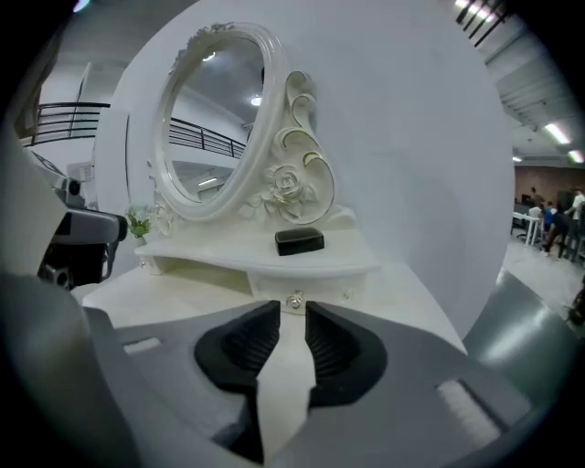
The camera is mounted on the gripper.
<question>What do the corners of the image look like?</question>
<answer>Black, from the fisheye lens</answer>
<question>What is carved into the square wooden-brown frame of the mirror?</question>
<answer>The mirror's frame is actually oval and white, with carved roses and scrolls beside it.</answer>
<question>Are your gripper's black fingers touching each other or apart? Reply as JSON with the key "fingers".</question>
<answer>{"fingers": "apart"}</answer>
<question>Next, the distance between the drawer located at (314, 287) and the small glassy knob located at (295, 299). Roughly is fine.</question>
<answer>38 millimeters</answer>
